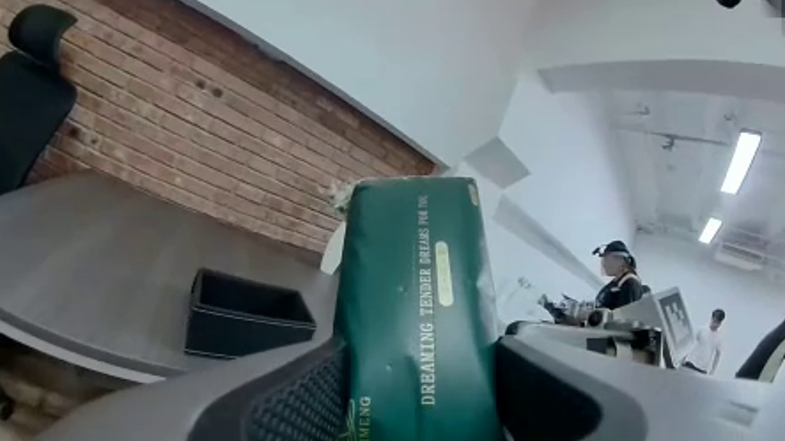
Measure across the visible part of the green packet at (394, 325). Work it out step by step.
True span: about 5.5 cm
Opposite edges: (335, 325), (495, 325)
Span in pixels = 495 - 335 = 160 px
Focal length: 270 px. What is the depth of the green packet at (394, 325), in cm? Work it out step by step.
Depth = focal length * true span / span in pixels = 270 * 5.5 / 160 = 9.3 cm
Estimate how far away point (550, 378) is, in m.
0.059
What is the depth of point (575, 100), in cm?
188.0
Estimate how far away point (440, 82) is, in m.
1.136
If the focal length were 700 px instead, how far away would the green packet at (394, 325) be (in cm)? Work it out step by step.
Depth = focal length * true span / span in pixels = 700 * 5.5 / 160 = 24.1 cm
